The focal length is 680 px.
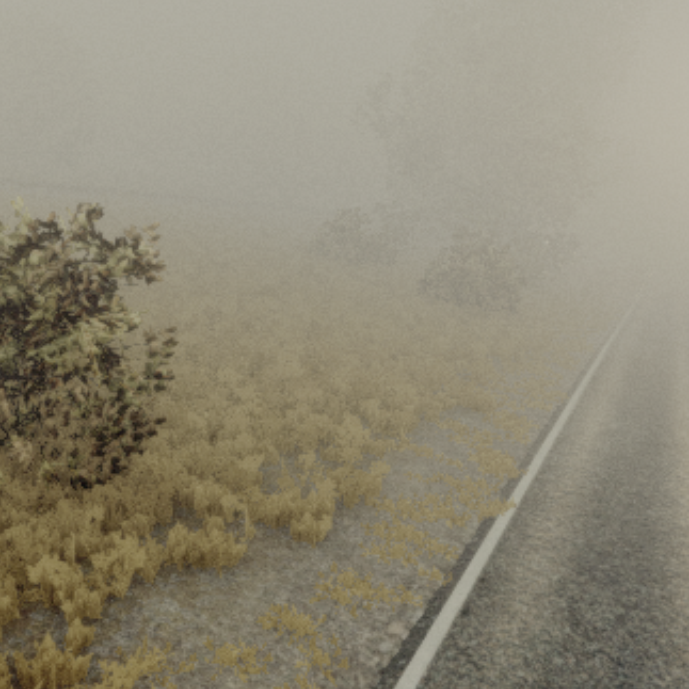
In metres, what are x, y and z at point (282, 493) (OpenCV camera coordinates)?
(-0.93, 2.18, 9.76)

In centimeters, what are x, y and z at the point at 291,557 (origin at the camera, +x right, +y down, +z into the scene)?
(-71, 272, 850)

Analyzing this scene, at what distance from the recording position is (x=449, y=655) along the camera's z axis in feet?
23.4

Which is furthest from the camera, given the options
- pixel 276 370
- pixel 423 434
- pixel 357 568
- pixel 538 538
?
pixel 276 370

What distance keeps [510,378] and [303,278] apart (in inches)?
410

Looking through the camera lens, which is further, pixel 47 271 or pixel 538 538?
pixel 538 538

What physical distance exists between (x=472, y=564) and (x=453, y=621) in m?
1.49

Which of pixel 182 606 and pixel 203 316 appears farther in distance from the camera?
pixel 203 316

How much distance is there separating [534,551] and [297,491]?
339 centimetres

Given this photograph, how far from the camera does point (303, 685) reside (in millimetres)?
6328

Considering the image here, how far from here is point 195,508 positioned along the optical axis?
893cm

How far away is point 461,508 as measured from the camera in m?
11.1

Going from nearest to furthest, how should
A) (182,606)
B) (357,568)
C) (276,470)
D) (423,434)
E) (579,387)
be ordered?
(182,606), (357,568), (276,470), (423,434), (579,387)

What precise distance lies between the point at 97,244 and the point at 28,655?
18.1ft

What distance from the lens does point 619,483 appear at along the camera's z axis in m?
13.3

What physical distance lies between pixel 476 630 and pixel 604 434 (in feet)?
31.7

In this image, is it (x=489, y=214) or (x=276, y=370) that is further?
(x=489, y=214)

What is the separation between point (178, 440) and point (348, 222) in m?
28.1

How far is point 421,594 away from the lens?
8.42 metres
